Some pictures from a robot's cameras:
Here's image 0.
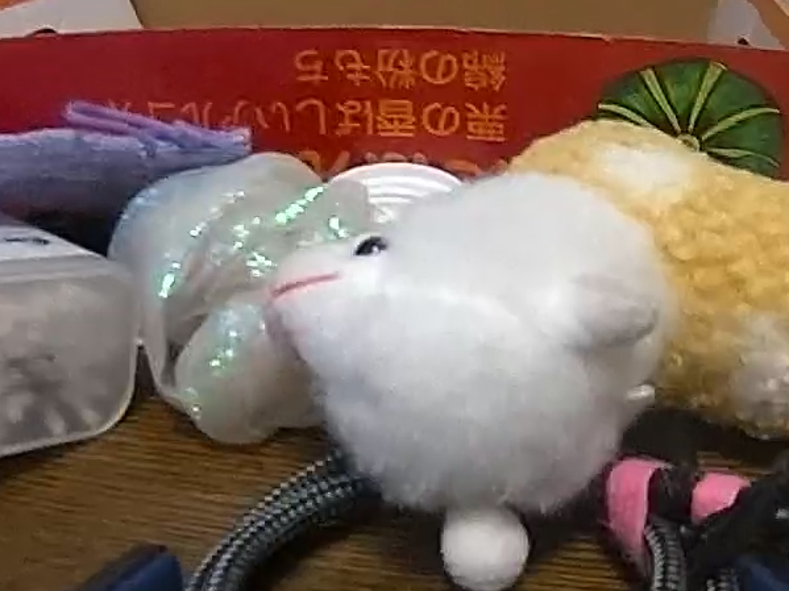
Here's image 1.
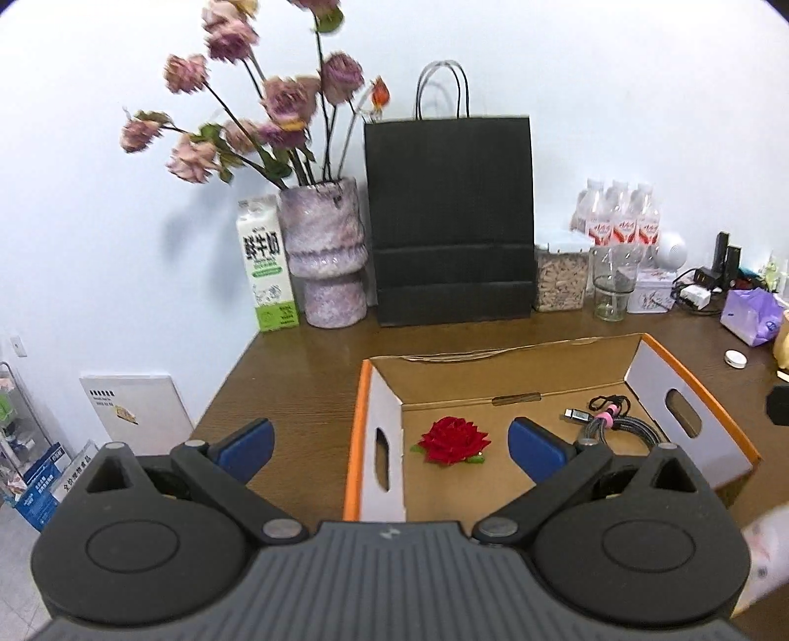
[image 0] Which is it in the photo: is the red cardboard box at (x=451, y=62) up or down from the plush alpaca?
up
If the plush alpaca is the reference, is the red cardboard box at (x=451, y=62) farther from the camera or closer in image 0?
farther
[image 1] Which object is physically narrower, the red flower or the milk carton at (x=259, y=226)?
red flower
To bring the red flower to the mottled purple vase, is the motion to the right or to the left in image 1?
left
